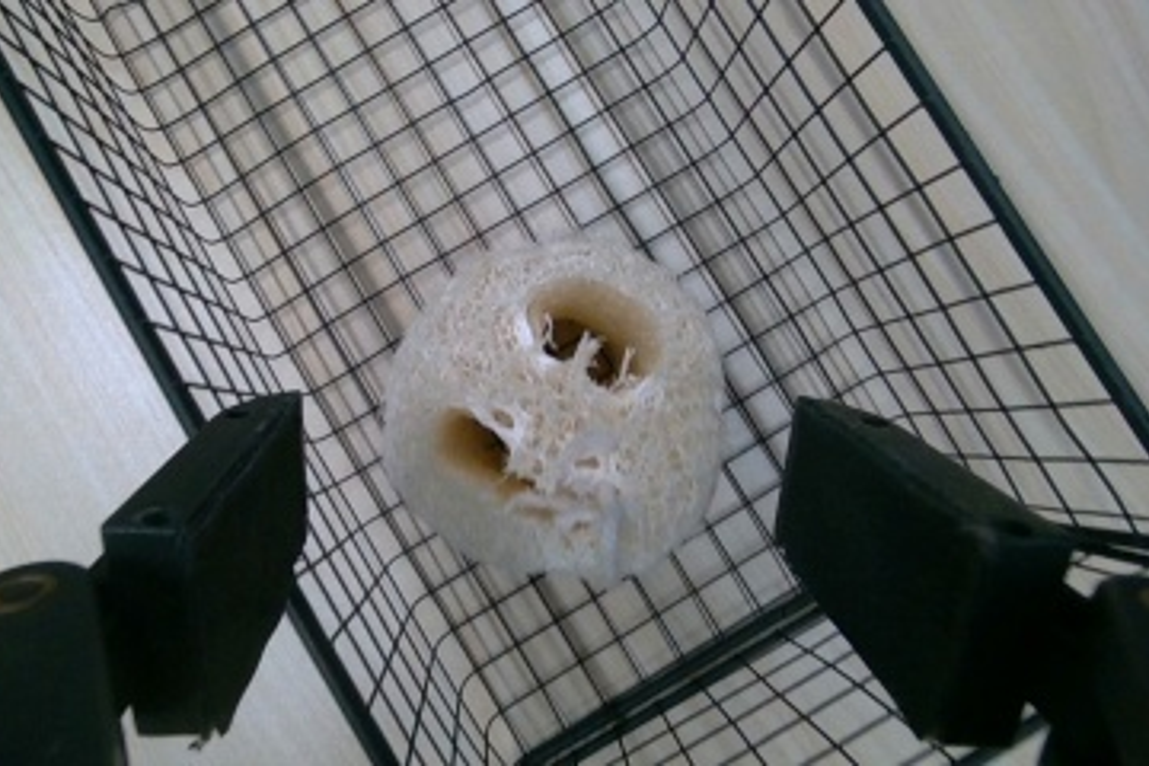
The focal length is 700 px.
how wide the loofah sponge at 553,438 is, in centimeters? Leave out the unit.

5.7

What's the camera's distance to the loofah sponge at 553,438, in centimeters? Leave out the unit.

12.0

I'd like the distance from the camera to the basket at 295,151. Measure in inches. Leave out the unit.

8.0

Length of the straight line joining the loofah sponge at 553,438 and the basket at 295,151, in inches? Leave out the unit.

5.2

